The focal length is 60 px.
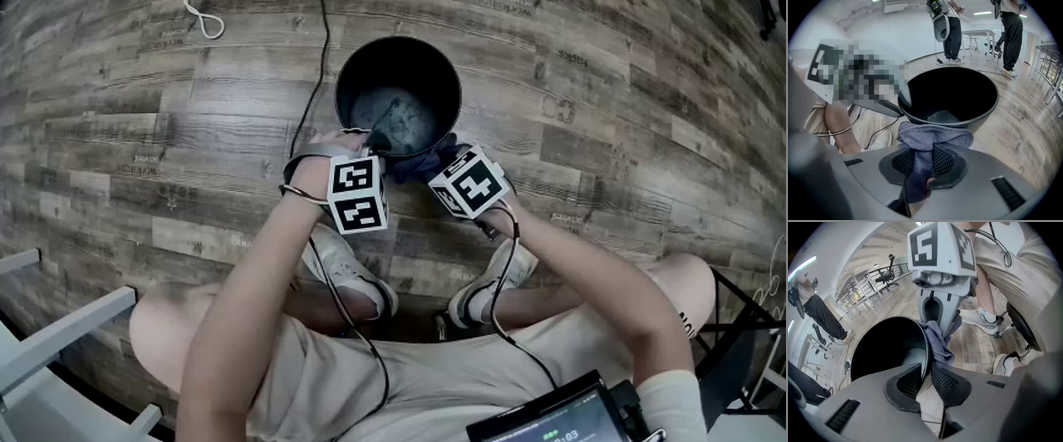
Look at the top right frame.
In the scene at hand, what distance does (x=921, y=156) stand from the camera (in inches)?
3.30

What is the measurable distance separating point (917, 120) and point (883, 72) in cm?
10.3

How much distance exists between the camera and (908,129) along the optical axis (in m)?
0.083

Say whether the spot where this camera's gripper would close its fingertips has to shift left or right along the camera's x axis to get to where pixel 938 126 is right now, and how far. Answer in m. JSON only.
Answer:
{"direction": "right", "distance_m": 0.025}

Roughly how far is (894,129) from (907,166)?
0.364 metres

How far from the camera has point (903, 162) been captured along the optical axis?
2.48 inches

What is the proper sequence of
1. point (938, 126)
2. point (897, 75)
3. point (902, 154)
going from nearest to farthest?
point (902, 154), point (938, 126), point (897, 75)

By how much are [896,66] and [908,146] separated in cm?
13.4

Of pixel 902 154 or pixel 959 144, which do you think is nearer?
pixel 902 154

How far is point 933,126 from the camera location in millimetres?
82

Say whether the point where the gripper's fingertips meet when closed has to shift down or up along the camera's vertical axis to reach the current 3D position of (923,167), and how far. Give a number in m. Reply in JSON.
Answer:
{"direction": "down", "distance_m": 0.040}

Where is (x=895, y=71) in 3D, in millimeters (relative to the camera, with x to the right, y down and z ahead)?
(-54, -68, 102)

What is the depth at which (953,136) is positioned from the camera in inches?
3.40

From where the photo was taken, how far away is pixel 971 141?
0.096m

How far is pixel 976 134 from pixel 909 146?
320mm

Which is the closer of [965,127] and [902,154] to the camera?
[902,154]

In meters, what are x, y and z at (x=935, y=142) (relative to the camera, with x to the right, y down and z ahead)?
(0.015, 0.048, 0.087)

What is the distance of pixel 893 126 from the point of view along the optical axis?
0.404m

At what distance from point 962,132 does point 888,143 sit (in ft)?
1.213

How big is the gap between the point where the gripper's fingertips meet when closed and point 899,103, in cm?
7.6

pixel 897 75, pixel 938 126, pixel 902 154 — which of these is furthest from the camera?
pixel 897 75

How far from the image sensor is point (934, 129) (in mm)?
84

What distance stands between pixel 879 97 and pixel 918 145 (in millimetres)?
110

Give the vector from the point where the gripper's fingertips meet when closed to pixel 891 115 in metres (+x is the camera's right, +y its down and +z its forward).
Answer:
(-0.056, -0.040, 0.007)

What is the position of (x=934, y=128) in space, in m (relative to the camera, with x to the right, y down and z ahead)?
(0.012, 0.026, 0.083)

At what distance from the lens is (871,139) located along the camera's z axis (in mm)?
363

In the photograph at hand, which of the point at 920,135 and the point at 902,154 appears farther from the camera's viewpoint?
the point at 920,135
